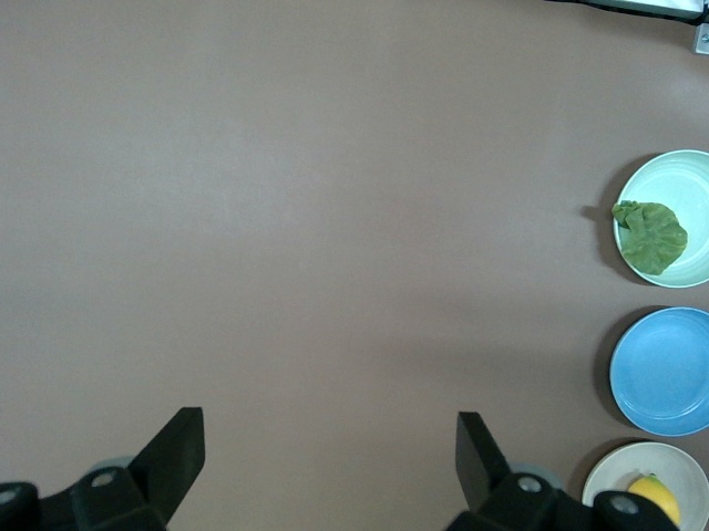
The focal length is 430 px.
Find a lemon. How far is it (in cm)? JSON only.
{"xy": [648, 486], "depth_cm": 64.5}
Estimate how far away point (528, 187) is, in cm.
62.9
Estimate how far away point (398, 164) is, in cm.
62.2
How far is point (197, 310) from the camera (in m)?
0.631
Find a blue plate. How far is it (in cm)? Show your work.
Position in the image: (660, 356)
Edge pixels: (659, 310), (659, 434)
Size in pixels = 434 − 310 = 124 px
Actual size ≈ 19.2 cm
Depth = focal length × actual size / size in pixels = 430 × 19.2 / 124 = 66.6 cm
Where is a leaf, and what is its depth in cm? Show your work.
Position in the image: (656, 242)
Edge pixels: (644, 203), (661, 273)
Size in pixels = √((661 − 644)² + (273 − 203)²) = 72 px
Actual size ≈ 10.8 cm
Depth = focal length × actual size / size in pixels = 430 × 10.8 / 72 = 64.5 cm
